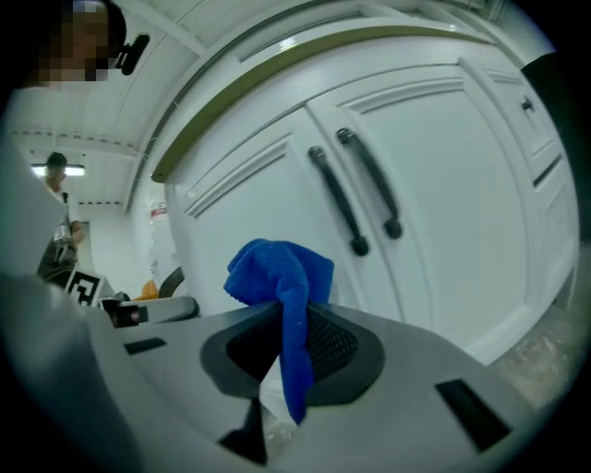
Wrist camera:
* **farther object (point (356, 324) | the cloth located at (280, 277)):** cloth located at (280, 277)
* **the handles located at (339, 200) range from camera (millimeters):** 139
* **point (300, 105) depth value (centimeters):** 14.3
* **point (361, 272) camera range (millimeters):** 138
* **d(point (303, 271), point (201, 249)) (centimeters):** 20.5
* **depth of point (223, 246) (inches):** 8.0
